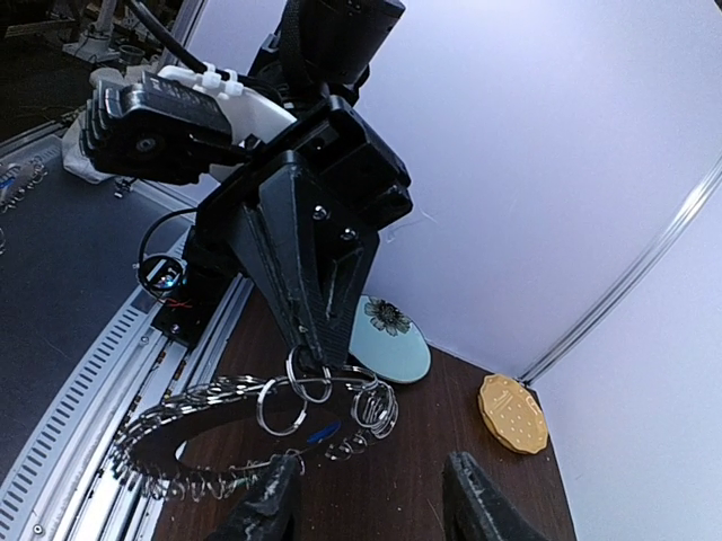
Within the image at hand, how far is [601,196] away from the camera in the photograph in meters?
0.65

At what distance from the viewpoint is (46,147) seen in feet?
1.81

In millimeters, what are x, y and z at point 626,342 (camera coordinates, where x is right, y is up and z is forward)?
(558, -160, 680)

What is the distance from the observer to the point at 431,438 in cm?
56.9

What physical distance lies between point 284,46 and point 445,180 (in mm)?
505

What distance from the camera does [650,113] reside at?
0.55 m

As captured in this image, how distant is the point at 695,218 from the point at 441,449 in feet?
2.37

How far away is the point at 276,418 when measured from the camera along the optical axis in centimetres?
13.6

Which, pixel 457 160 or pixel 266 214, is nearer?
pixel 266 214

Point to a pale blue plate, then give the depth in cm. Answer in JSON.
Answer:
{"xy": [384, 339], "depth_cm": 69.0}

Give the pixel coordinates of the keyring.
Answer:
[227,433]

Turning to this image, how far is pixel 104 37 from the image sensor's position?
847 mm

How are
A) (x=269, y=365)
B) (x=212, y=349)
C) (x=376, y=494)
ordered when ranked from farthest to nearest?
(x=269, y=365)
(x=212, y=349)
(x=376, y=494)

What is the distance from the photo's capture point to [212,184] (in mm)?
702

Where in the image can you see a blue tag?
(323, 433)

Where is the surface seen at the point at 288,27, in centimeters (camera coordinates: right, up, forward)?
(-4.3, 13.3, 18.1)

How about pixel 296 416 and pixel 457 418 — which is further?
pixel 457 418

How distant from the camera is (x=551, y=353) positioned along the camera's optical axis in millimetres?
856

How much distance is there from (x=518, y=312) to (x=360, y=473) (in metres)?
0.52

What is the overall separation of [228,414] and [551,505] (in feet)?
2.34
